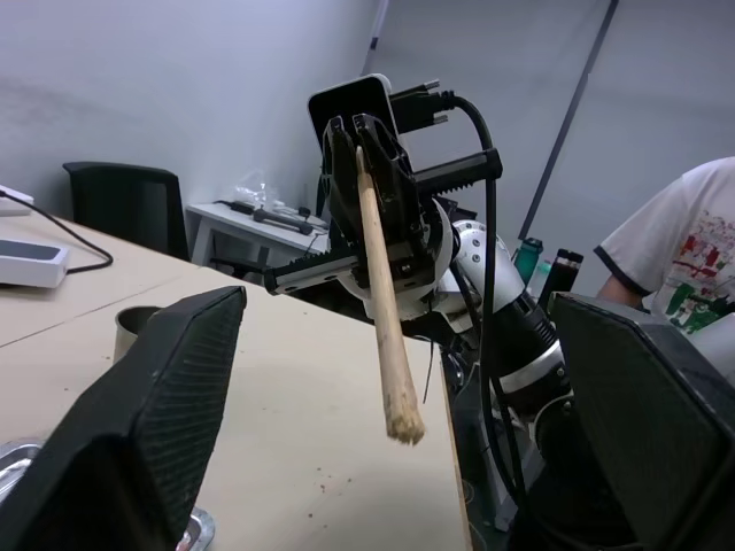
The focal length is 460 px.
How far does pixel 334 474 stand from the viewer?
34.3 cm

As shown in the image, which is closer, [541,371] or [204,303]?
[204,303]

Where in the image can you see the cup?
[133,331]

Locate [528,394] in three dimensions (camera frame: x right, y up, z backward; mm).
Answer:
(115, -82, -319)

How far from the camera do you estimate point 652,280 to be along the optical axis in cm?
86.9

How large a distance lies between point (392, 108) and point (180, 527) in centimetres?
21.4

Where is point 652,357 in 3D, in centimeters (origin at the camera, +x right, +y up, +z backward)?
(4.3, -1.2, -6.7)

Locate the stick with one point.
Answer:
(381, 294)

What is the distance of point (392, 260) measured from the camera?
0.210 m

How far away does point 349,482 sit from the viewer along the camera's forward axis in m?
0.340

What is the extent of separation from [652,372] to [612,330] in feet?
0.037

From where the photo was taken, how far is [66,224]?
0.744 meters

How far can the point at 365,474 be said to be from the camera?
0.354m

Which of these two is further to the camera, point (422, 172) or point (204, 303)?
point (422, 172)

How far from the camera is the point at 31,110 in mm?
899

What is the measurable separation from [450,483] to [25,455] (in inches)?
11.74

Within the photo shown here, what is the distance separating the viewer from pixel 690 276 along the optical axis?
2.532 feet

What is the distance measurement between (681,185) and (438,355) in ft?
1.937
